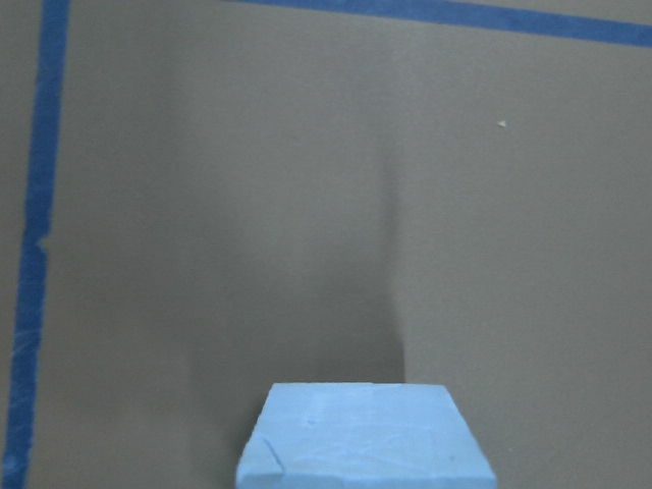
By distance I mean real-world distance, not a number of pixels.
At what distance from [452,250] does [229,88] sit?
0.112 metres

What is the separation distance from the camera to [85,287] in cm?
18.2

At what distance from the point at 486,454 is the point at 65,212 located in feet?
0.646

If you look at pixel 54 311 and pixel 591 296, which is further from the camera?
pixel 591 296

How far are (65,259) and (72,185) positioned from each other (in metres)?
0.028

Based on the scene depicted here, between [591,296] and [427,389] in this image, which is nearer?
[427,389]

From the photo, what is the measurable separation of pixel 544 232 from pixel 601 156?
0.043 m

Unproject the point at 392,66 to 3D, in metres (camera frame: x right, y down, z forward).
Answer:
(0.028, -0.074, 0.196)

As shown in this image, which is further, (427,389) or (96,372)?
(96,372)

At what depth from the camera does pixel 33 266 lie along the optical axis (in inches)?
7.08

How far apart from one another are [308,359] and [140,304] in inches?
2.74

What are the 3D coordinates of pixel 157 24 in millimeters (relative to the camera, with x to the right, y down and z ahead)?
(-66, -87, 185)

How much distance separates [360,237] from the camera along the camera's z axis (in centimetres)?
19.4

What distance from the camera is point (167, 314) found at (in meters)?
0.185

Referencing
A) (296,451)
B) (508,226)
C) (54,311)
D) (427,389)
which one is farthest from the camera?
(508,226)

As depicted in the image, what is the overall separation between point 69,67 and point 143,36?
0.030 metres

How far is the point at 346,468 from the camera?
113 millimetres

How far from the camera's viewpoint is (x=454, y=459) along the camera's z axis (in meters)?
0.118

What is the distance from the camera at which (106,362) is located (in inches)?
7.20

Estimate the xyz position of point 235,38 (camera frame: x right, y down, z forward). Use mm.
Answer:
(-36, -83, 188)

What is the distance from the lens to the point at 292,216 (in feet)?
0.626

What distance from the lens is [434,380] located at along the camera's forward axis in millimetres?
198

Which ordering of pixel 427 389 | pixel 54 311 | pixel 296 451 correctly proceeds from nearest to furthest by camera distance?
pixel 296 451
pixel 427 389
pixel 54 311
